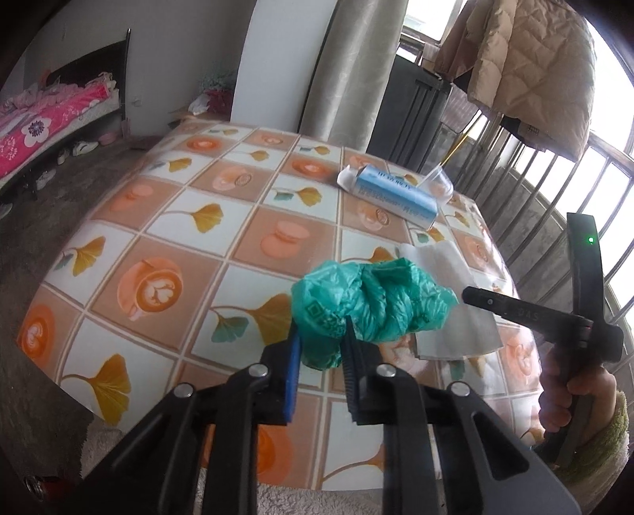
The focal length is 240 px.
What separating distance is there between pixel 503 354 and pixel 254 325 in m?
0.271

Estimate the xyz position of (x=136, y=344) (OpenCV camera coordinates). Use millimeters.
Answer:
(-127, 55, 130)

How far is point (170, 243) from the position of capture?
7.83 inches

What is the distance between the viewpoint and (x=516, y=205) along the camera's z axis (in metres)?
0.936

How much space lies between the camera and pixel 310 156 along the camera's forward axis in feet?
1.368

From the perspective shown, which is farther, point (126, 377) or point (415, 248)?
point (415, 248)

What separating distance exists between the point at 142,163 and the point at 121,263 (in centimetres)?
23.3

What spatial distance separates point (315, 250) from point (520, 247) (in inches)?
45.78

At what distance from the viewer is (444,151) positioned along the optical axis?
4.410ft

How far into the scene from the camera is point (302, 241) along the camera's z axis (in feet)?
0.820

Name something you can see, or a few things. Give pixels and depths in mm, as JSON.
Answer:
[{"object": "crumpled green plastic bag", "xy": [373, 305], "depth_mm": 113}, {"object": "curtain", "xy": [349, 67], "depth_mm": 616}]

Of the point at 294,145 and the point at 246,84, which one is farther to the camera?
the point at 246,84

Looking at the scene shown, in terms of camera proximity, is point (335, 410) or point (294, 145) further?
point (294, 145)

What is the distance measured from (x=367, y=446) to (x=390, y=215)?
297mm

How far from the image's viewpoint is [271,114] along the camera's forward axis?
2.602ft

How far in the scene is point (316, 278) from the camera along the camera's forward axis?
0.370 ft

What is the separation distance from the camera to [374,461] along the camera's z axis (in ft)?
0.391

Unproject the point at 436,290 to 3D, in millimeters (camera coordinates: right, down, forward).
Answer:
(66, 13, 123)
